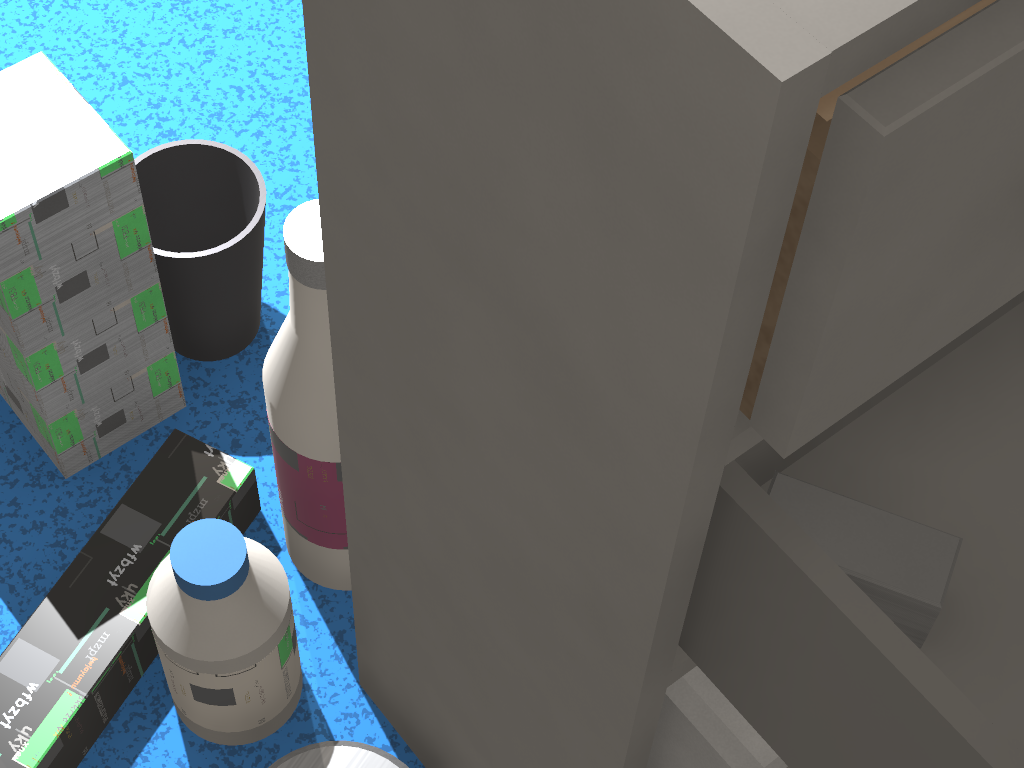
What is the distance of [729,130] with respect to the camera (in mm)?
327

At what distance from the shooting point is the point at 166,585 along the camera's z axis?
0.717 meters

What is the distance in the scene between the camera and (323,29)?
45.6cm

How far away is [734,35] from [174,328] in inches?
23.76

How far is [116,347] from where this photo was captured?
813 millimetres

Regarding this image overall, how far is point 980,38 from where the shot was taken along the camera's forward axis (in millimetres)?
334

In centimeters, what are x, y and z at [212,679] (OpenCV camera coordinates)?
(-12.3, 12.1, 73.0)

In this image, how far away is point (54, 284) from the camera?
0.753 m

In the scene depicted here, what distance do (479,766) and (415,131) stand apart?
0.343m

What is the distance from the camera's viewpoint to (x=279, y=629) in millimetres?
728

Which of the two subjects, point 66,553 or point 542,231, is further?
point 66,553

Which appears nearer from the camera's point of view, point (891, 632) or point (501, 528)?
point (891, 632)

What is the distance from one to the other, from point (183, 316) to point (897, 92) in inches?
23.02

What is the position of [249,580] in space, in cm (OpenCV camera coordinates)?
(-10.5, 7.9, 71.3)

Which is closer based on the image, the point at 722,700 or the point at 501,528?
the point at 501,528

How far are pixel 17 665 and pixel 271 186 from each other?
1.040 feet

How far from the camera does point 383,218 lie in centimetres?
48.9
